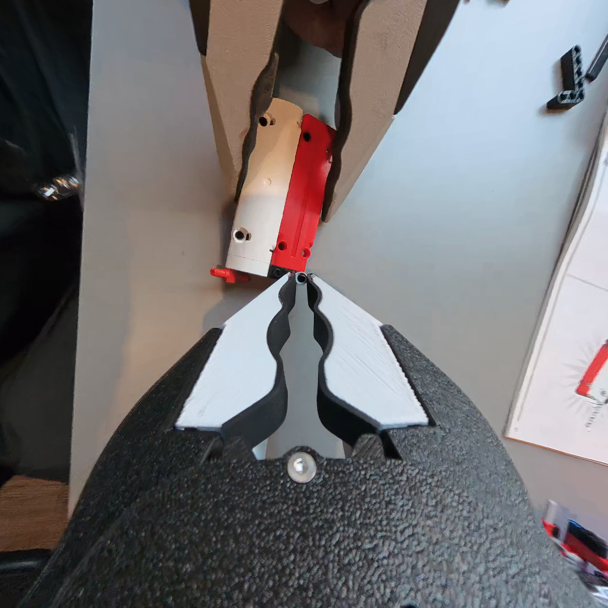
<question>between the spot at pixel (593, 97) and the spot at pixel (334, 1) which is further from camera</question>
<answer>The spot at pixel (593, 97).</answer>
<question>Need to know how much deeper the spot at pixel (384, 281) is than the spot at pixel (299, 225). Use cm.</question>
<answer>2.5 centimeters.</answer>
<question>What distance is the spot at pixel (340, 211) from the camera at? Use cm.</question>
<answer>17.2 centimeters.</answer>
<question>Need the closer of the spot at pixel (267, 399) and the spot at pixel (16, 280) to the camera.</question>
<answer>The spot at pixel (267, 399).</answer>
